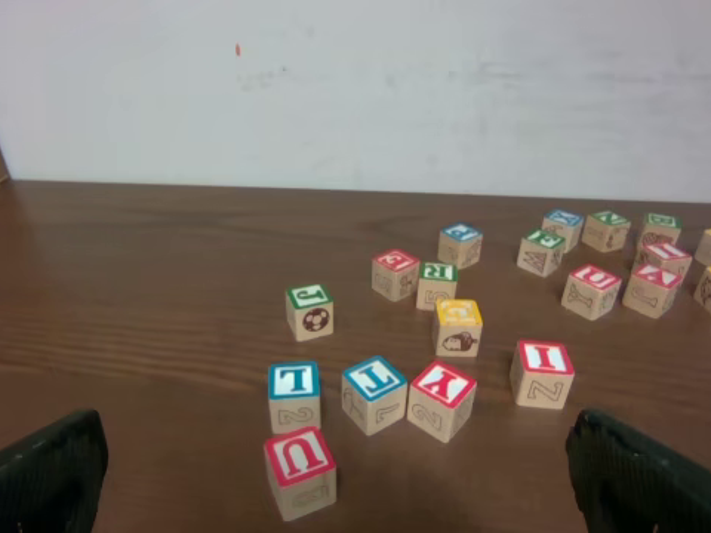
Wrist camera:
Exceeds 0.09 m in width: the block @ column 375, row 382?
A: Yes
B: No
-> B
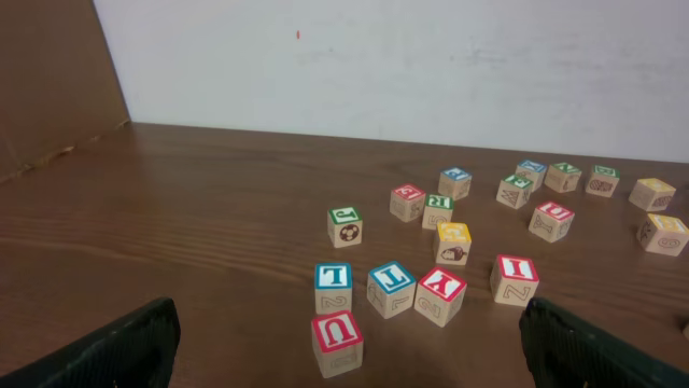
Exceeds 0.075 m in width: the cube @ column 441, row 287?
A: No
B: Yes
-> A
